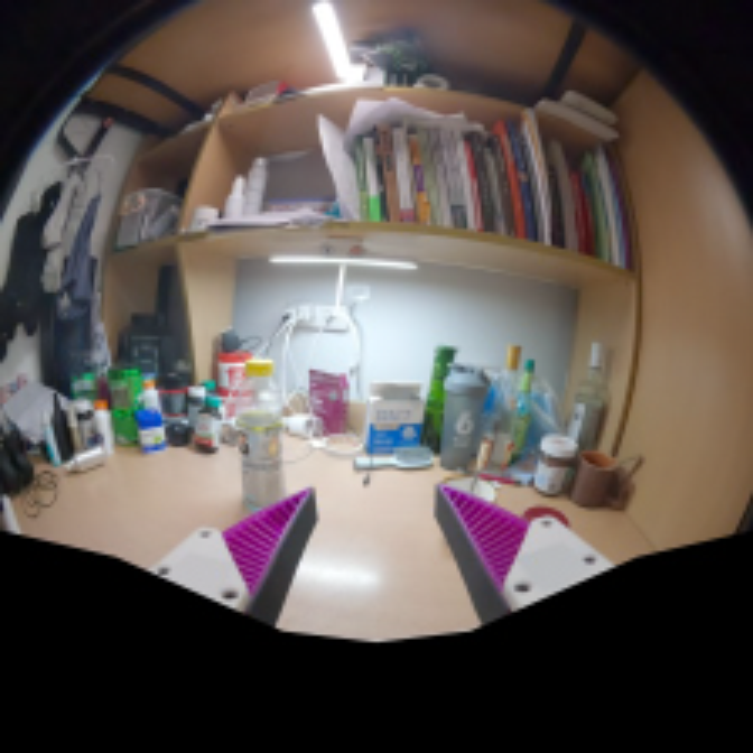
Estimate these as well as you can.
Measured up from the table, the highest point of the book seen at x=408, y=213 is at 703 millimetres.
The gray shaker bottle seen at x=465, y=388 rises 210 millimetres from the table.
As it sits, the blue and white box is 150 millimetres tall.
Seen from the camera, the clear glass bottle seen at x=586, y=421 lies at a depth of 529 millimetres.
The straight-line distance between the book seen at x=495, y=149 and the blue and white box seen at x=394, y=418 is 641 millimetres.
